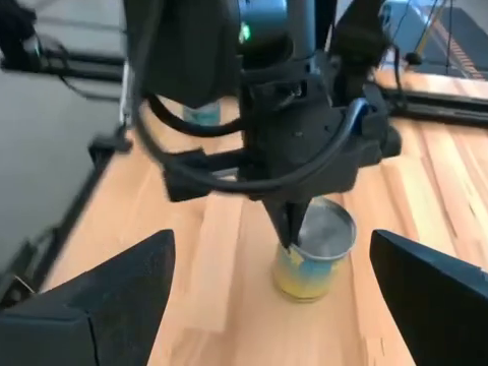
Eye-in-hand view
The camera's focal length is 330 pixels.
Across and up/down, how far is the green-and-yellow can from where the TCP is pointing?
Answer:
Right by 4.4 cm; down by 11.8 cm
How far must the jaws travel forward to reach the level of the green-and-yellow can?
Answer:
16.2 cm
